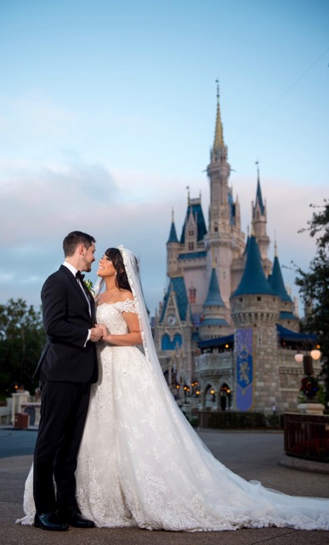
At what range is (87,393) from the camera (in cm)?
440

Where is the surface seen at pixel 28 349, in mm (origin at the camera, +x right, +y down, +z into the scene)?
(-9556, 5405, 44875)

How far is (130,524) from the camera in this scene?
4168 mm

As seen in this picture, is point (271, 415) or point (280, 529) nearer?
point (280, 529)

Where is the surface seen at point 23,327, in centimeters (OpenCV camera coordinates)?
(-1014, 394, 4588)

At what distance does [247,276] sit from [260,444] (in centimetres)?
2667

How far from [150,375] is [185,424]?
0.45 meters

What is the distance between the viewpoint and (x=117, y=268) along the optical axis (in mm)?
4938

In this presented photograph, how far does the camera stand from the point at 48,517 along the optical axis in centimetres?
401

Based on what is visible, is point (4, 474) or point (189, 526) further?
point (4, 474)

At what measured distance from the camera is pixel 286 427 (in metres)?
10.5

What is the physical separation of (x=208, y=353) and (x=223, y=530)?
47.4 m

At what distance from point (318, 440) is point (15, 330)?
38755mm

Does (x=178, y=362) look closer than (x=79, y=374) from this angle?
No

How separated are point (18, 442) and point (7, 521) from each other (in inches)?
460

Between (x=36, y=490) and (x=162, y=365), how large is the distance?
72649mm

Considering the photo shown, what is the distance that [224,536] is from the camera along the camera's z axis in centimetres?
383

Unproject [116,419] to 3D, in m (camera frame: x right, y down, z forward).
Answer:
(-0.34, 1.04, 4.51)

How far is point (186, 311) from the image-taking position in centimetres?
7856

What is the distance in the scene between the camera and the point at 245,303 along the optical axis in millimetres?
41625

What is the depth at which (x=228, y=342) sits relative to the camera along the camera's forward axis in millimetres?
53062

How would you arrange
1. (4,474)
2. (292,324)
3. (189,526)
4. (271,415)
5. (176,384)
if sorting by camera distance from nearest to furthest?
(189,526) < (4,474) < (271,415) < (292,324) < (176,384)

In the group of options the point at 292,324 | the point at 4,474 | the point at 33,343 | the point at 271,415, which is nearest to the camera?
the point at 4,474
